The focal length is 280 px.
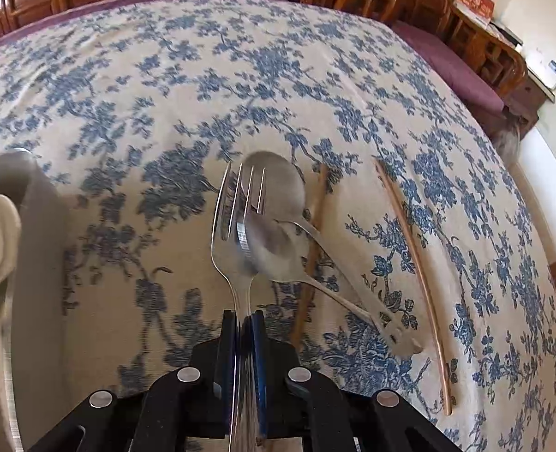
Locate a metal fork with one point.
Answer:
(229, 256)

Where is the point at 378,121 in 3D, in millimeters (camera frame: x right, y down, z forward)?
(105, -108, 267)

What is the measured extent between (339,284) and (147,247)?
12.0 cm

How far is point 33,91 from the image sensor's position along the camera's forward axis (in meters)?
0.213

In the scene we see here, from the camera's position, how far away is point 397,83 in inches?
12.98

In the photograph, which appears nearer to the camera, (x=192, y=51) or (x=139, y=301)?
(x=139, y=301)

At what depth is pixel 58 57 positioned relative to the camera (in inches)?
9.96

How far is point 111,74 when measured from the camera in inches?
9.33

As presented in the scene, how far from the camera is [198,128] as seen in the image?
0.697ft

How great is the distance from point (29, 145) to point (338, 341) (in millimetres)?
297

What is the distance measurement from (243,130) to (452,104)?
0.353 meters

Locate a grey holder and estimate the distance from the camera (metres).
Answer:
[41, 229], 0.114 metres

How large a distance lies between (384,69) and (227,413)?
0.431 metres

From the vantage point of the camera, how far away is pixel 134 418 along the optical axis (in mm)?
61

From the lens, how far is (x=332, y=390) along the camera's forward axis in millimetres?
71

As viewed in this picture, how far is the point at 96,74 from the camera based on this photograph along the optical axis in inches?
9.25

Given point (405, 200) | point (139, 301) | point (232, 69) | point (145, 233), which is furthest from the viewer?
point (232, 69)

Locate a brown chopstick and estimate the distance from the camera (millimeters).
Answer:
(311, 257), 177 millimeters

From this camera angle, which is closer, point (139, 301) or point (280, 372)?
point (280, 372)

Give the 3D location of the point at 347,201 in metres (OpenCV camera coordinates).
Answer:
(0.052, -0.018, 0.205)
